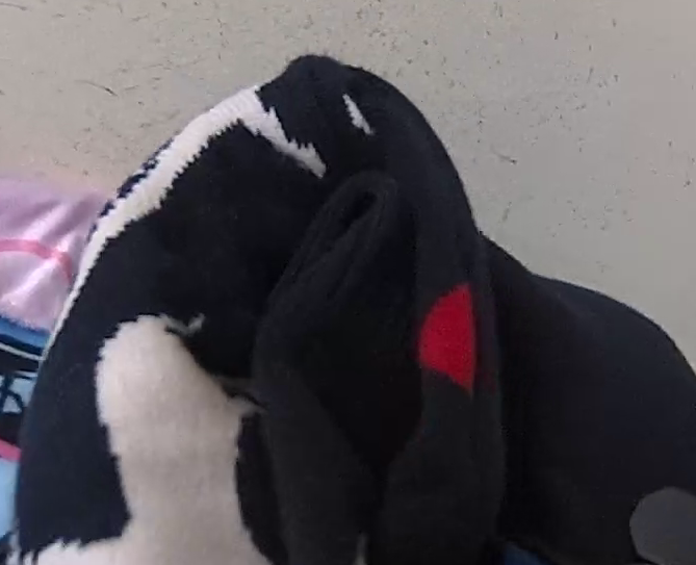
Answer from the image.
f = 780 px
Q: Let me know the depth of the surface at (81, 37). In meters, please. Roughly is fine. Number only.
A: 0.21
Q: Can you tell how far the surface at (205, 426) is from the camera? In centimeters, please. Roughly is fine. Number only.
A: 10
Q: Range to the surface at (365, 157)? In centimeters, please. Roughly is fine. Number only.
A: 12
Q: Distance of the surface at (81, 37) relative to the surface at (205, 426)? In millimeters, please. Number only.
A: 156
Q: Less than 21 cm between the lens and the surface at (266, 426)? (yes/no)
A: Yes
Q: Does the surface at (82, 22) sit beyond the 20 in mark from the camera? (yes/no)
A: No
